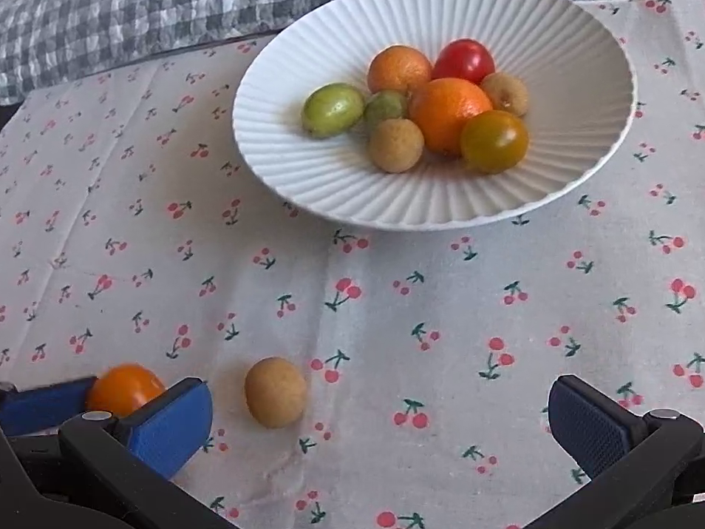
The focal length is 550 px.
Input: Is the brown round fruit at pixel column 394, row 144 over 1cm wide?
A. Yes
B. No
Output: A
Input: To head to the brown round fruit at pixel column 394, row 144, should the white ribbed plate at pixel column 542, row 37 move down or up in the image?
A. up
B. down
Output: B
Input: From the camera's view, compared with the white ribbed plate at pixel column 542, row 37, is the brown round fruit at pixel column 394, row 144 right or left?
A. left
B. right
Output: A
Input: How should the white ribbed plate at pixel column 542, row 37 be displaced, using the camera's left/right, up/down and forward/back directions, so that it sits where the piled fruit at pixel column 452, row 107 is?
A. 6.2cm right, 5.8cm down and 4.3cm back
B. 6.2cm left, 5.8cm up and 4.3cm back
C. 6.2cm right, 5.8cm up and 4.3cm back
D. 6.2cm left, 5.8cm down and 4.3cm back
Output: D
